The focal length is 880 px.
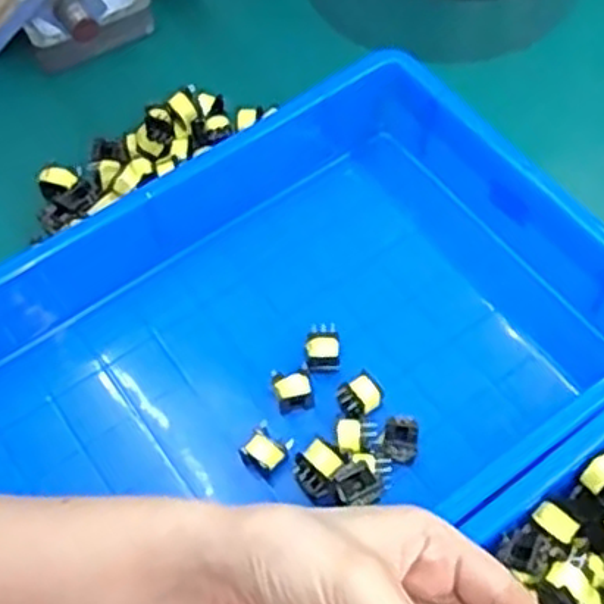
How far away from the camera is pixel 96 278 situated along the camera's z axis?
51.9 cm

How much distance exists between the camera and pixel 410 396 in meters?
0.487

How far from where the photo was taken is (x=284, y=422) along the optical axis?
1.546 ft

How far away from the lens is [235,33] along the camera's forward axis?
680 millimetres

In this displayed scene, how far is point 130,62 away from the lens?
64.2 cm

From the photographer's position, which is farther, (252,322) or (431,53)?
(431,53)

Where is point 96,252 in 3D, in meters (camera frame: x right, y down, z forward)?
(-0.122, -0.030, 0.520)

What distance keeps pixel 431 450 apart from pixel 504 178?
16.5cm

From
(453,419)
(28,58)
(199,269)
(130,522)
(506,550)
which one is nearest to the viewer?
(130,522)

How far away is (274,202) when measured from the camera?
0.546 m

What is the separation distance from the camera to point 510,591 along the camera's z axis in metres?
0.306

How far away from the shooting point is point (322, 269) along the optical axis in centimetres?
52.8

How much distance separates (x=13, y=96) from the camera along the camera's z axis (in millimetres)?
613

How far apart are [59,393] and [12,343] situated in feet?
0.141

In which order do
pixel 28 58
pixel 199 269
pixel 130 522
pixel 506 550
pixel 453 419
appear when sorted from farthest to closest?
1. pixel 28 58
2. pixel 199 269
3. pixel 453 419
4. pixel 506 550
5. pixel 130 522

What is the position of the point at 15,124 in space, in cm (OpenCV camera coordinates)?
(-20.6, -12.8, 62.8)

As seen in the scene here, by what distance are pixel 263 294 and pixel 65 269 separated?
0.117 meters

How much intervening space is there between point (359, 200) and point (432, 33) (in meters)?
0.168

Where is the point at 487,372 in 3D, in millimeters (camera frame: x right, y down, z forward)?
(103, 39, 492)

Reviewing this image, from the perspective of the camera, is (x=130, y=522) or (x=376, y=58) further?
(x=376, y=58)

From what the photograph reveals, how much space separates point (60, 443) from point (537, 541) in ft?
0.817

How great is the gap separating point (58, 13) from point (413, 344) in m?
0.262

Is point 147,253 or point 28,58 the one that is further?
point 28,58
